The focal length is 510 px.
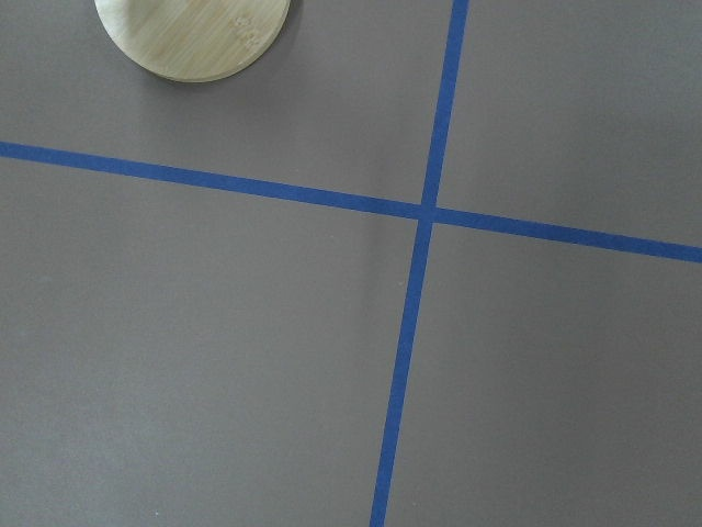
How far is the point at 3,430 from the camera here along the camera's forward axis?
35.7 centimetres

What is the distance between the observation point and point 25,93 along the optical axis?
0.342 m

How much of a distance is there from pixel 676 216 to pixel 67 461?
445 millimetres

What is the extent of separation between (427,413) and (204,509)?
0.555 feet

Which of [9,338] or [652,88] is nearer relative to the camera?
[652,88]

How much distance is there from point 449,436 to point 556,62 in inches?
10.10

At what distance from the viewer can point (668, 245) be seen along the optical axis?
13.12 inches

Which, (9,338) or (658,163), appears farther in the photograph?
(9,338)

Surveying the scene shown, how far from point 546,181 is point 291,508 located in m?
0.281

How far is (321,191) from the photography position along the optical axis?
339mm

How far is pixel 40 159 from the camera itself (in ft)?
1.130

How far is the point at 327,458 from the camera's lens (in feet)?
1.149

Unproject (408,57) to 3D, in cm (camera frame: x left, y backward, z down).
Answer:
(-3.7, -33.2, -13.6)

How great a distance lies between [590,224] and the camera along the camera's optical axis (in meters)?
0.334

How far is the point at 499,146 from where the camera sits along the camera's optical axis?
0.333 metres

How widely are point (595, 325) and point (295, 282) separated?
20.1 cm

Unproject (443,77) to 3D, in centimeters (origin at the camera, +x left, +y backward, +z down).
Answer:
(-6.0, -33.2, -12.3)

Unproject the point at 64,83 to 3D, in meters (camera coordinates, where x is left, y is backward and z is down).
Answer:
(0.193, -0.341, -0.122)

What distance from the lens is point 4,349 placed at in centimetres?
35.3

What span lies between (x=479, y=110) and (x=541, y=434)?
8.65 inches

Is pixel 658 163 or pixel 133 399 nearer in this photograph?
pixel 658 163
